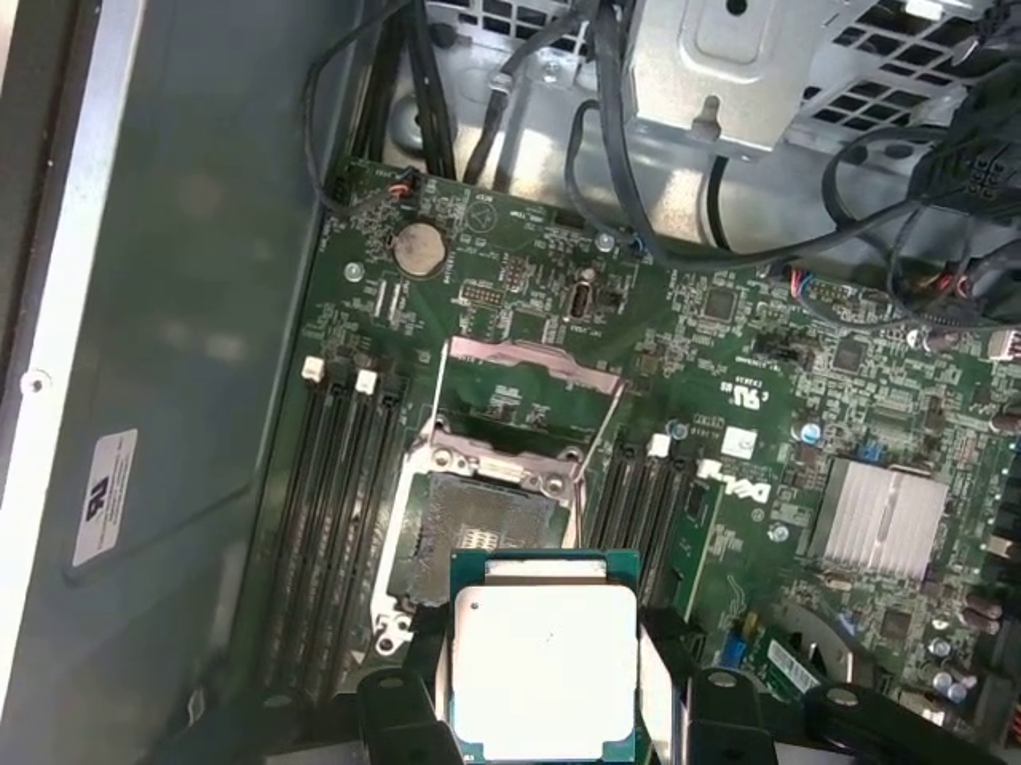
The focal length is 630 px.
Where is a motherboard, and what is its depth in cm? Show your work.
Position in the image: (508, 381)
Endpoints: (281, 417), (987, 569)
Size in pixels = √((987 − 281)² + (569 − 417)²) = 722 px
Physical size ≈ 30.9 cm
Depth = focal length × physical size ÷ size in pixels = 630 × 30.9 ÷ 722 = 27.0 cm
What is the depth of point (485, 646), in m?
0.140
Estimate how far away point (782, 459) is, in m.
0.265
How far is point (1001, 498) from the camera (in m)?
0.269
